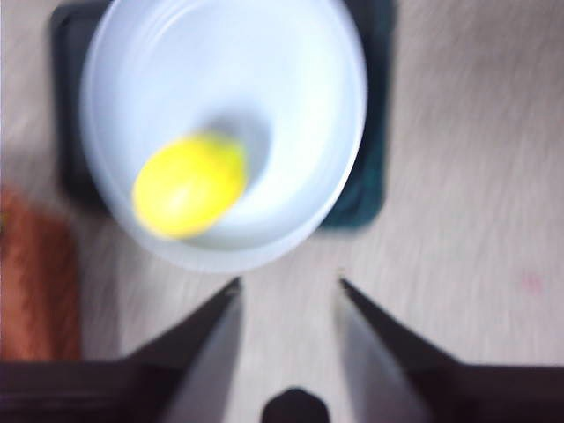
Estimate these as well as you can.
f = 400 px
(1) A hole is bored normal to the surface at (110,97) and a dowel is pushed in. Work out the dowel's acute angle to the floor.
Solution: 55 degrees
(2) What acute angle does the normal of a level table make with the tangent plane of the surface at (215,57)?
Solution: 85 degrees
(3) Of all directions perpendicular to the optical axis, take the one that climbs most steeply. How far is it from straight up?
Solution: 66 degrees
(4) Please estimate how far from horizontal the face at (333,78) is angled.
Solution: 28 degrees
